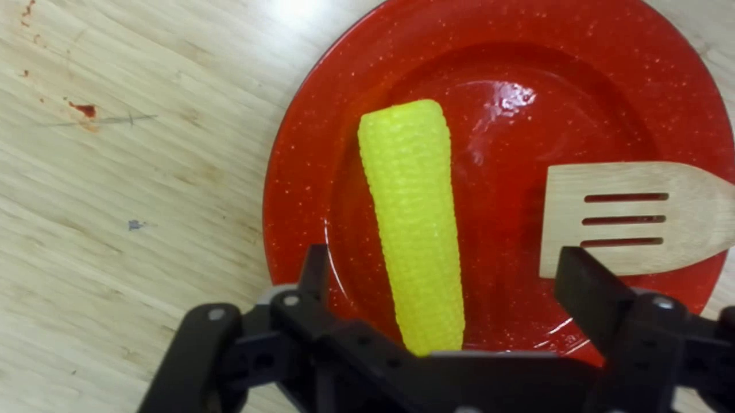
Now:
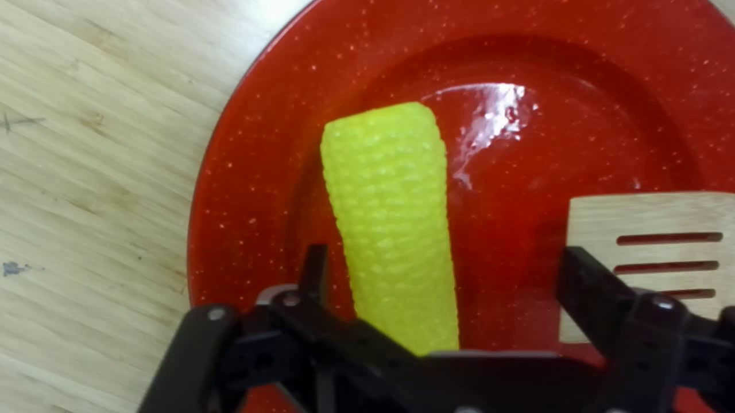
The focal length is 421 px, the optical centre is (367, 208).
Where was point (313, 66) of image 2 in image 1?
[352, 73]
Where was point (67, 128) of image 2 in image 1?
[172, 121]
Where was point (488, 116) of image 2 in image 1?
[486, 105]
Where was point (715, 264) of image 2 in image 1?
[663, 217]
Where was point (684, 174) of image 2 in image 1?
[643, 149]
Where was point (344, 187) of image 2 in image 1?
[376, 162]
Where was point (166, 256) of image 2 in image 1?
[242, 215]
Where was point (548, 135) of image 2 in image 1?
[534, 119]
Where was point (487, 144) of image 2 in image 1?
[485, 128]
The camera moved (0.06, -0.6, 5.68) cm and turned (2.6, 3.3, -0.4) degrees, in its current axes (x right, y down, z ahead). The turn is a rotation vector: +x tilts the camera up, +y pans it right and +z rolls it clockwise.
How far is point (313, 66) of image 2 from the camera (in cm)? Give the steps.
Match in image 1: (352, 73)
Lens distortion: small
Corrected for the turn = (352, 73) rotated by (-2.6, -3.3, 0.4) degrees = (329, 93)
Parallax in y = 93 − 66 = 27 px
Pixels from centre = 93 − 208 = -115 px
Depth = (focal length × move down − pixels from centre × move ahead) ÷ parallax = (421 × (-0.6) − (-115) × 5.68) ÷ 27 = (-252.6 − (-653.2)) ÷ 27 = 400.6 ÷ 27 = 14.8 cm
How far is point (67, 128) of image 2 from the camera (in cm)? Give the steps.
Match in image 1: (172, 121)
Lens distortion: small
Corrected for the turn = (172, 121) rotated by (-2.6, -3.3, 0.4) degrees = (144, 137)
Parallax in x = 144 − 67 = 77 px
Pixels from centre = 144 − 367 = -223 px
Depth = (focal length × move right − pixels from centre × move ahead) ÷ parallax = (421 × 0.06 − (-223) × 5.68) ÷ 77 = (25.26 − (-1266.64)) ÷ 77 = 1291.9 ÷ 77 = 16.8 cm
